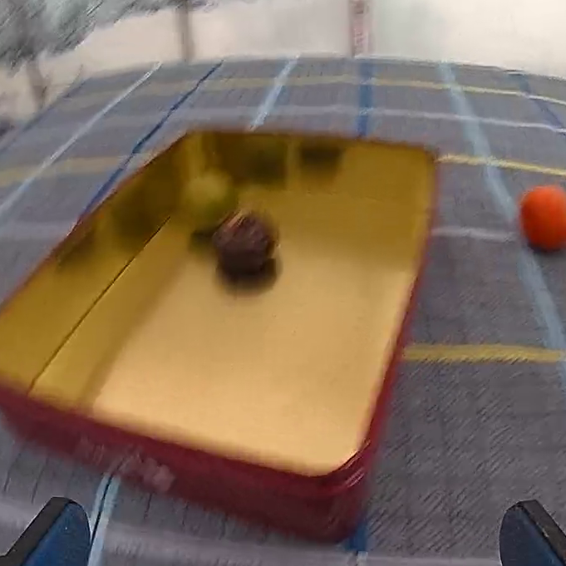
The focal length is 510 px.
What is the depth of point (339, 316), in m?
0.265
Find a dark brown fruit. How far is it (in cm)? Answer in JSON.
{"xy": [246, 237], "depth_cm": 28.3}
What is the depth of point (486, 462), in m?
0.201
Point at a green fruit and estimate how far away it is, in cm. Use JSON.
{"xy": [209, 199], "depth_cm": 30.6}
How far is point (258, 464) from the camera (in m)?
0.154
